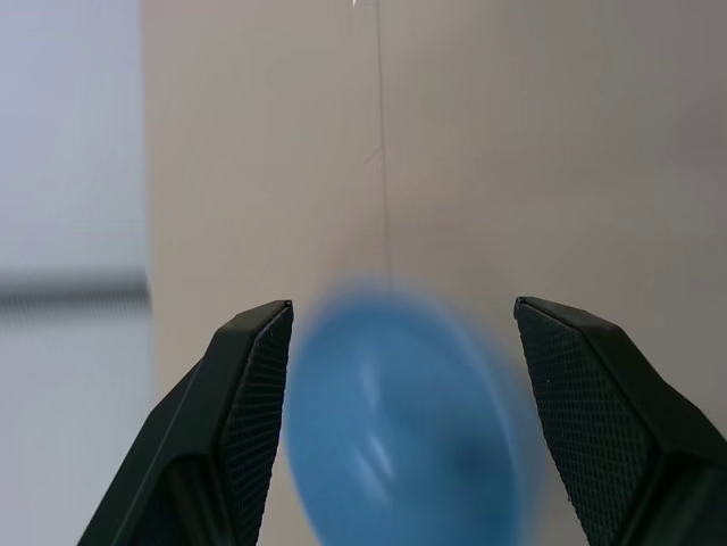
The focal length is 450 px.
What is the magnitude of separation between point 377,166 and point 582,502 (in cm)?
20.2

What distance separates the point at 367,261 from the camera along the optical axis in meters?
0.256

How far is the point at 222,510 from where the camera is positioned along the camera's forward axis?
61 mm

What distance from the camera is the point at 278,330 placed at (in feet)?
0.290

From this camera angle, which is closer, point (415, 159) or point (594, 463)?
point (594, 463)

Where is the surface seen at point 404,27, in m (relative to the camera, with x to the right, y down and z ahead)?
(0.021, -0.128, 0.229)

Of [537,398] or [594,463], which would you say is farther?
[537,398]

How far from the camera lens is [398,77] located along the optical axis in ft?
0.769

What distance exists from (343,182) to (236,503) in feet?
0.736

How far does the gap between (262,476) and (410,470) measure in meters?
0.156

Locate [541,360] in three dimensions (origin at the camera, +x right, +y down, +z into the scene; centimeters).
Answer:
(3.6, 1.7, 9.1)

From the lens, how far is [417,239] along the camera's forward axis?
0.747ft

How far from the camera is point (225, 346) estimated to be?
74 millimetres

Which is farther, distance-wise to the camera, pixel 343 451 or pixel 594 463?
pixel 343 451

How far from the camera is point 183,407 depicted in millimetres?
63

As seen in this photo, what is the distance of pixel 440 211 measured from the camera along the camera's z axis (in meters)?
0.217
